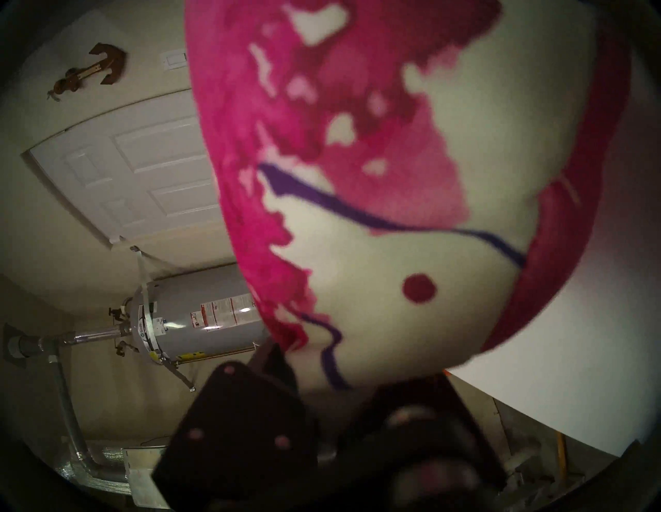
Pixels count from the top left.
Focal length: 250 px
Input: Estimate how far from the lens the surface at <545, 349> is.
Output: 0.16 metres
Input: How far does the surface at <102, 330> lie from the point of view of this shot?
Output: 1.59 metres
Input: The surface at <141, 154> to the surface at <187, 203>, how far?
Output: 0.37 metres
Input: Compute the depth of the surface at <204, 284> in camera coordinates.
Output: 1.66 metres
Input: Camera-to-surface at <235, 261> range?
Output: 1.88 metres
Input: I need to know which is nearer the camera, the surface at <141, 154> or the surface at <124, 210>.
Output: The surface at <141, 154>
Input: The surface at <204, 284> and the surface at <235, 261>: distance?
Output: 0.30 metres
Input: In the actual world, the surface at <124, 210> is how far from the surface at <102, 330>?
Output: 1.05 metres
